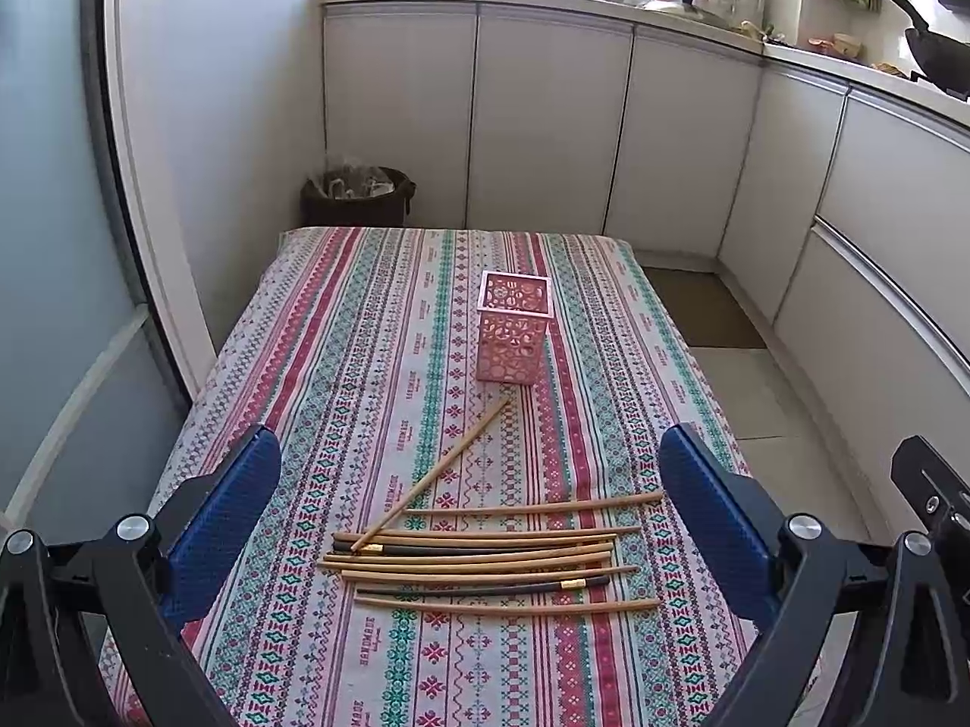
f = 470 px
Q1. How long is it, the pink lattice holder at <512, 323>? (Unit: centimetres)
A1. My estimate is 12.1 centimetres.

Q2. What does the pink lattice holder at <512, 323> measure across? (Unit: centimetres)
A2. 6.7 centimetres wide.

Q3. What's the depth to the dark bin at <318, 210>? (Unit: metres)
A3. Somewhere near 1.038 metres.

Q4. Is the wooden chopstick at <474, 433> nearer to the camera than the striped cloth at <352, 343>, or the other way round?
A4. The wooden chopstick sits closer.

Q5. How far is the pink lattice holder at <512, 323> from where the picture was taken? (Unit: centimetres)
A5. 47.1 centimetres.

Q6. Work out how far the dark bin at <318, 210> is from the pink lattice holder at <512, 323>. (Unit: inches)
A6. Just about 28.8 inches.

